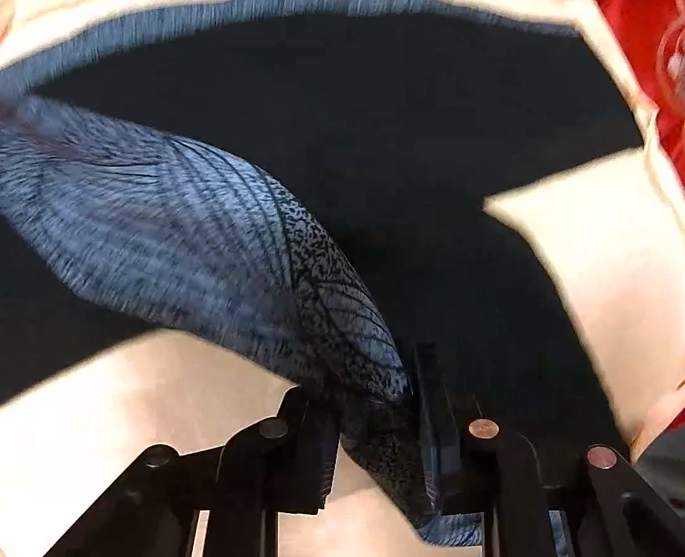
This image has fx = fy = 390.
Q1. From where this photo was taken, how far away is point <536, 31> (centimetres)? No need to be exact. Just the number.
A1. 22

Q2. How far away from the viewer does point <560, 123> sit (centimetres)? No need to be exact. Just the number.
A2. 21

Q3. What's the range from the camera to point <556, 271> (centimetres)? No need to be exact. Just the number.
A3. 19

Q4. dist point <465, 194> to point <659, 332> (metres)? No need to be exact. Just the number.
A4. 0.20

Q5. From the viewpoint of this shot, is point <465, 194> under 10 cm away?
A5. no

